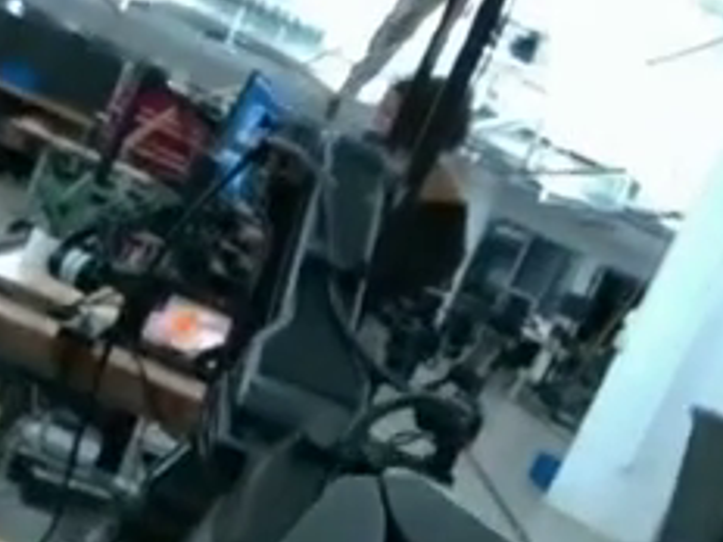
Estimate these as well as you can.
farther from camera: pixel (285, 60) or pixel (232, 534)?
Pixel (285, 60).
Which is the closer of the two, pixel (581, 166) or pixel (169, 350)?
Pixel (169, 350).
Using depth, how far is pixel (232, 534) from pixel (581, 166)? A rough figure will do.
17 ft.
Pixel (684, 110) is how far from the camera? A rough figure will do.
18 ft.
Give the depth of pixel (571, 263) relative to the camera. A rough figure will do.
18 ft.
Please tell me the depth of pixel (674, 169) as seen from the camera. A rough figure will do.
18 ft.
